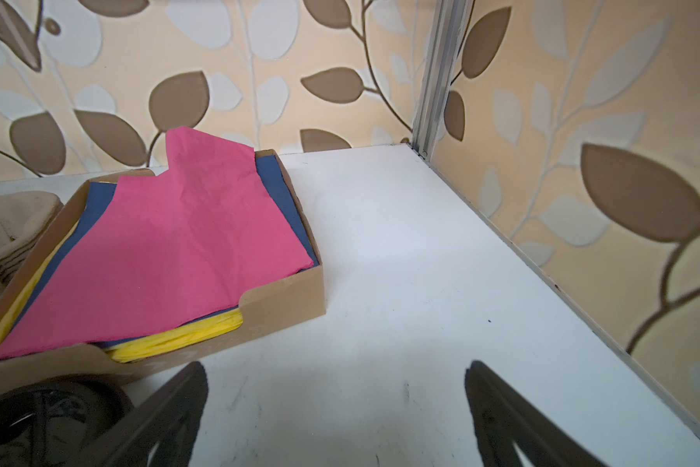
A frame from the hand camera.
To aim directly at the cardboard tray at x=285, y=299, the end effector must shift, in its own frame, down.
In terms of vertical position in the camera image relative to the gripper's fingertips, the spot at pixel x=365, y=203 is further up.
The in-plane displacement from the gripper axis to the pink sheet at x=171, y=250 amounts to 0.136 metres to the left and 0.024 metres down.
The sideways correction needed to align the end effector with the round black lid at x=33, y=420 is 0.164 metres to the left.
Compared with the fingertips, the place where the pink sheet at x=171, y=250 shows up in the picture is higher.
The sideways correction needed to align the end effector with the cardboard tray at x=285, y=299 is 0.037 metres to the left.
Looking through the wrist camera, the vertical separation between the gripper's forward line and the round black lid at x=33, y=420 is 0.063 metres down.
